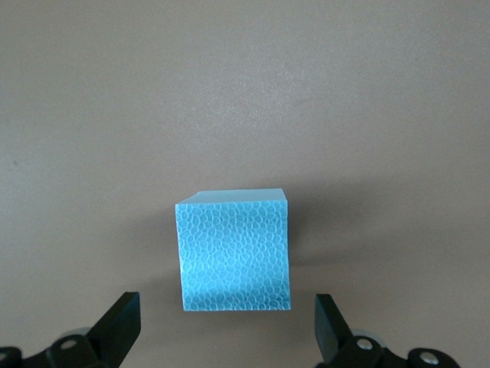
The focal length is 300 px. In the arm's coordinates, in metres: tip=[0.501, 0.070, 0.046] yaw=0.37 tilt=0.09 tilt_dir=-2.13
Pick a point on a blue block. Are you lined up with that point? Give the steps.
Blue block: pixel (234, 252)
Where the gripper would land: (228, 299)
Error right in the image ~ 0.006 m
Error up in the image ~ 0.031 m
Image right, in the arm's axes = (cos(yaw), sin(yaw)) = (cos(0.37), sin(0.37)) = (0.932, 0.362)
Image up, in the arm's axes = (-sin(yaw), cos(yaw)) = (-0.362, 0.932)
Move = error right * image right + error up * image up = 0.006 * (0.932, 0.362) + 0.031 * (-0.362, 0.932) = (-0.006, 0.031) m
New position = tip + move = (0.501, 0.070) + (-0.006, 0.031) = (0.495, 0.101) m
Distance to move = sqrt((-0.006)**2 + 0.031**2) = 0.032 m
Lined up (within 0.02 m)? 0.032 >= 0.02, so no
